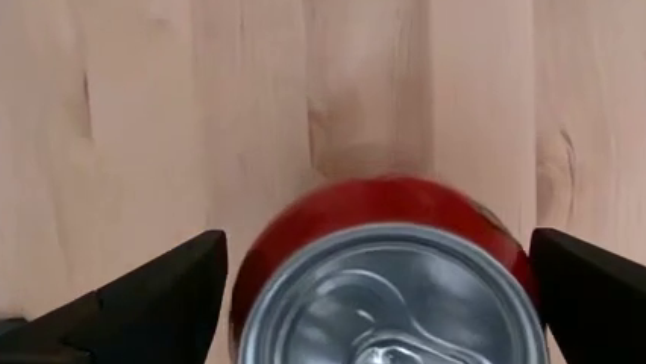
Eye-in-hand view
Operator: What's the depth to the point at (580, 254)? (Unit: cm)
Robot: 8.9 centimeters or so.
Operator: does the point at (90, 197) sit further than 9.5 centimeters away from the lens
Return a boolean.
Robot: true
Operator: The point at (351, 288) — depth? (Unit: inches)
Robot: 3.3 inches.
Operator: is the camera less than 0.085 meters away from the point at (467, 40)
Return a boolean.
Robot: false
